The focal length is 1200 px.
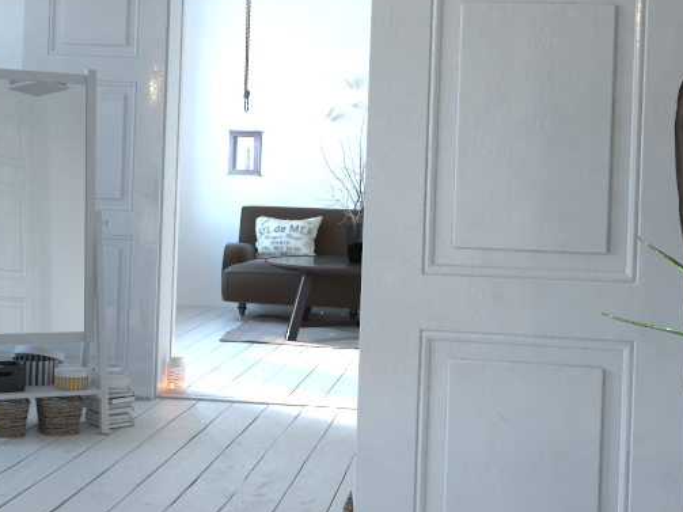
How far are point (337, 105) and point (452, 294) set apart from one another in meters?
7.23

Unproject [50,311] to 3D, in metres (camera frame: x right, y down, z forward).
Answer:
(-1.19, 0.23, 4.93)

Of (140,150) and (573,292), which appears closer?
(573,292)

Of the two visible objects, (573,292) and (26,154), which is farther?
(26,154)

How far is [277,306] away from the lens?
31.8ft

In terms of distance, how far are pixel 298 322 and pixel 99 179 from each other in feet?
8.52

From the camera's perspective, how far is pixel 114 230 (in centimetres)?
560

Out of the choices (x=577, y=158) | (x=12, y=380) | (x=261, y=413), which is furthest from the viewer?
(x=261, y=413)

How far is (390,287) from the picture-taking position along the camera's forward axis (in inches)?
96.4

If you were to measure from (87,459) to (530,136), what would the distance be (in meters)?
2.65

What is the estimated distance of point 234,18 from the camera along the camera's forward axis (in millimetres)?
9608

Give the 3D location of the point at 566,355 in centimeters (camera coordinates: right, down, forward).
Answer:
(45, 20, 242)

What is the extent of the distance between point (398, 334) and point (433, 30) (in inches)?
24.3

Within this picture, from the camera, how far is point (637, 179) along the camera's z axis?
238cm

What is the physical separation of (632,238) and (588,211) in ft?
0.33

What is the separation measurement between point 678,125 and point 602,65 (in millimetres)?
338

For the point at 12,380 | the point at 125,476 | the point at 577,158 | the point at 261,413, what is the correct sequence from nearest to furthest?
1. the point at 577,158
2. the point at 125,476
3. the point at 12,380
4. the point at 261,413

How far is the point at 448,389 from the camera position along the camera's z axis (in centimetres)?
245

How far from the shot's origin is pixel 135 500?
396 centimetres

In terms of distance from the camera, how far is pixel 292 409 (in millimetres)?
5596

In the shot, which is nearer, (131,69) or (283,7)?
(131,69)

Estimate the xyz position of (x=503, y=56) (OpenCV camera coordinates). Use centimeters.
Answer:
(32, -40, 239)

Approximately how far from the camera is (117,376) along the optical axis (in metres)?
5.01
